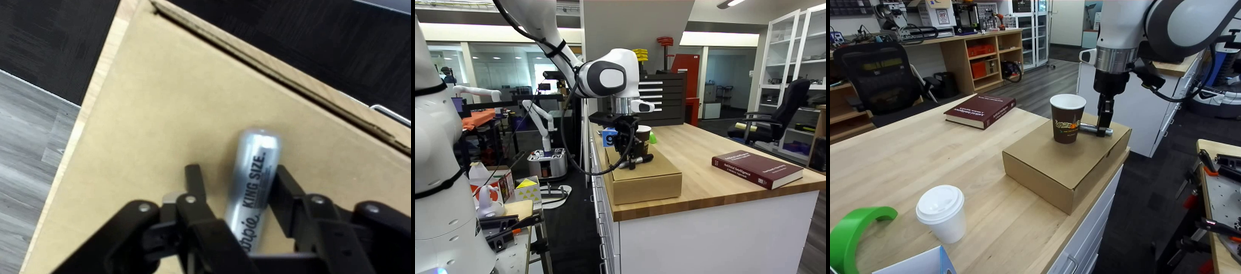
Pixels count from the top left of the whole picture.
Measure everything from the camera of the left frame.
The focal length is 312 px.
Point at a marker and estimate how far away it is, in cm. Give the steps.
Position in the image: (254, 178)
Edge pixels: (232, 187), (269, 193)
Apparent span = sqrt((269 - 232)^2 + (193 - 187)^2) = 37 px
True span ≈ 1.9 cm
Depth = focal length * true span / apparent span = 312 * 1.9 / 37 = 16.0 cm
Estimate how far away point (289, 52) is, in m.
1.07
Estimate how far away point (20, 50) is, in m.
1.07
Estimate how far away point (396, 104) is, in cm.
112.8
